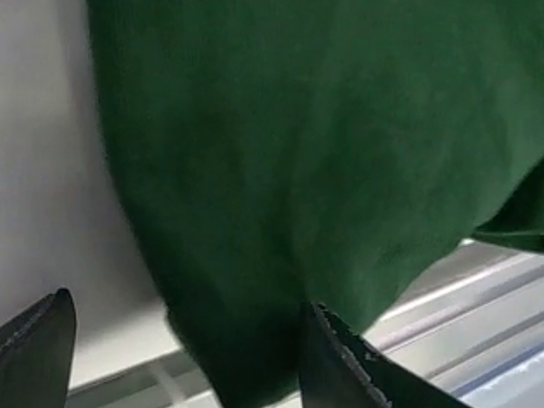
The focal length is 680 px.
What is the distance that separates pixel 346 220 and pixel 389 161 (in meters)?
0.018

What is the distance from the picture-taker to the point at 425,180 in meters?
0.180

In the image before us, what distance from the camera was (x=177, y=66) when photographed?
13.5 centimetres

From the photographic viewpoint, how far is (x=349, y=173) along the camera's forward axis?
168 mm

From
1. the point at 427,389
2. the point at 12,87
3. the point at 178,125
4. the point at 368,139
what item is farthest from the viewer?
the point at 368,139

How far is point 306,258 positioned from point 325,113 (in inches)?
1.42

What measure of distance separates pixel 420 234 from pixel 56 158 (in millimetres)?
102

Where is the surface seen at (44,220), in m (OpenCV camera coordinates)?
(-0.047, 0.003, 0.136)

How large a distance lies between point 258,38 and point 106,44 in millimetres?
33

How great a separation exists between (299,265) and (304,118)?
3.7 centimetres

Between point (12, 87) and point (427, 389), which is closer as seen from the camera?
point (427, 389)

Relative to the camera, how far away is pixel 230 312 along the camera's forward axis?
0.161 meters

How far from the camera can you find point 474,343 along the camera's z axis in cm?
28.3

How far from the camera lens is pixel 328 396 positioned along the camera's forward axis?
0.114m

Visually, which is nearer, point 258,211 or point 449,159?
point 258,211

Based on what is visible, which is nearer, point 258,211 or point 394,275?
point 258,211

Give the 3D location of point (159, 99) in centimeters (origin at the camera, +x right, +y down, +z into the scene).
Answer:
(-2.3, -2.1, 13.6)

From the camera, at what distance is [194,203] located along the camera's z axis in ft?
0.492

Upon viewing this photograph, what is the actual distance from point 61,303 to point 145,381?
5.1cm

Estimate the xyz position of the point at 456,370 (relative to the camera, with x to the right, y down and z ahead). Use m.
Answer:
(0.076, 0.069, 0.284)

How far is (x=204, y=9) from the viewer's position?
132 mm

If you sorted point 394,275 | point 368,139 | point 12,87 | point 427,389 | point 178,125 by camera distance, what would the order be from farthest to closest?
point 394,275 > point 368,139 > point 178,125 > point 12,87 > point 427,389

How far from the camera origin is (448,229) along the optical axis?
192mm
